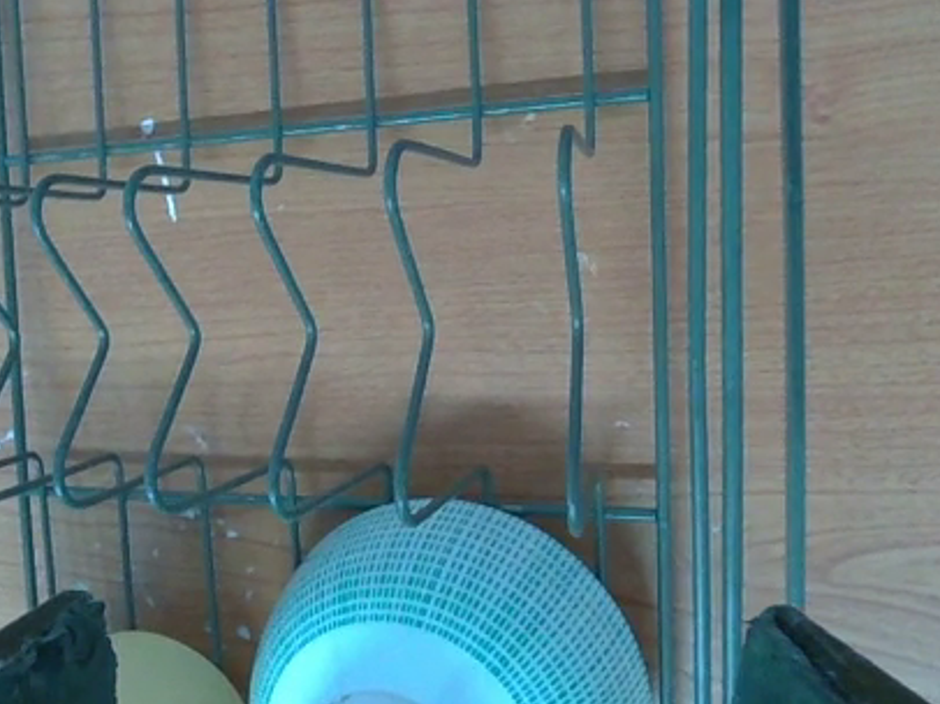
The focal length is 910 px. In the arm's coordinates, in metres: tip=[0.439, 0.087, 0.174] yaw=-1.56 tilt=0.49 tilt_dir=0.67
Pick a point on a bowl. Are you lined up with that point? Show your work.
Bowl: at (454, 698)
Where the gripper would land: (620, 385)
Error right in the image ≈ -0.029 m
Error up in the image ≈ -0.063 m
Image right, in the arm's axes = (cos(yaw), sin(yaw)) = (cos(-1.56), sin(-1.56)) = (0.011, -1.000)
Image up, in the arm's axes = (-sin(yaw), cos(yaw)) = (1.000, 0.011)
Move = error right × image right + error up × image up = -0.029 × (0.011, -1.000) + (-0.063) × (1.000, 0.011) = (-0.063, 0.028) m
Goal = tip + move = (0.439, 0.087) + (-0.063, 0.028) = (0.376, 0.115) m
Length of the move = √((-0.063)² + 0.028²) = 0.069 m
Lined up (within 0.02 m)? 0.069 ≥ 0.02, so no
